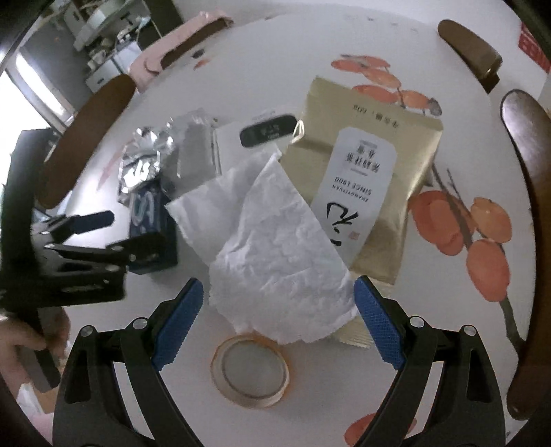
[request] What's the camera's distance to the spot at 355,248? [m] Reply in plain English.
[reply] Seen from the camera, the spot at 355,248 lies at a depth of 0.121 m.
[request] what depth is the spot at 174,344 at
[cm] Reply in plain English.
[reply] Along the camera's viewing axis, the spot at 174,344 is 7.0 cm out.
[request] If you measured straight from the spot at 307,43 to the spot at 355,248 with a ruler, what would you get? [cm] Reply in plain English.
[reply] The spot at 307,43 and the spot at 355,248 are 41.0 cm apart.
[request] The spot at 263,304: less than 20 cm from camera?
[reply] yes
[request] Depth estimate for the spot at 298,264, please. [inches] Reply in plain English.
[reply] The distance from the camera to the spot at 298,264 is 4.6 in.
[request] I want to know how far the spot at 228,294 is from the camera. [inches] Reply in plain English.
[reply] The spot at 228,294 is at a depth of 5.0 in.
